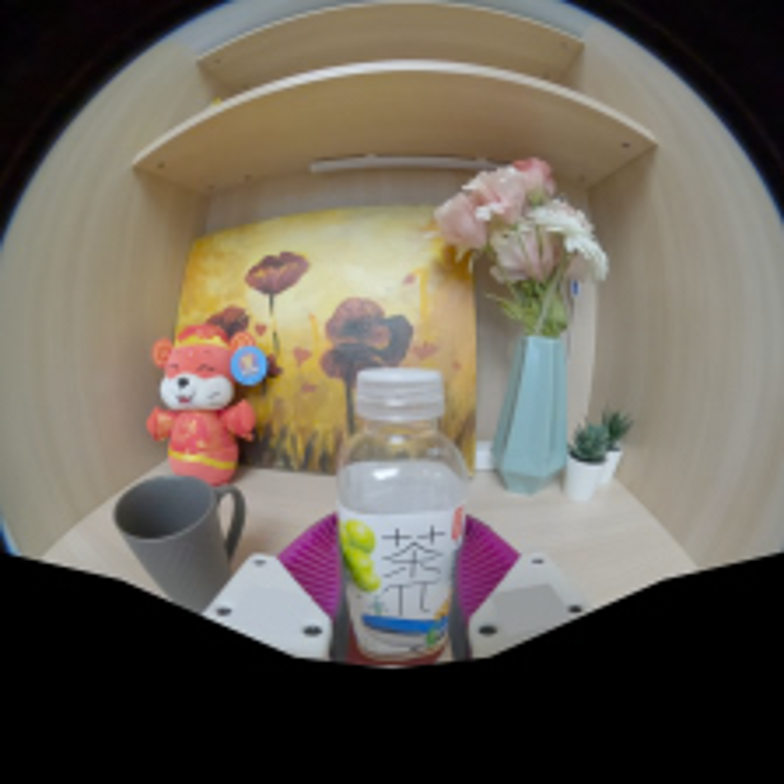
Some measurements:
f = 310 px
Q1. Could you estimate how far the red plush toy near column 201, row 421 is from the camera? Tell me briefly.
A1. Somewhere near 13.4 in.

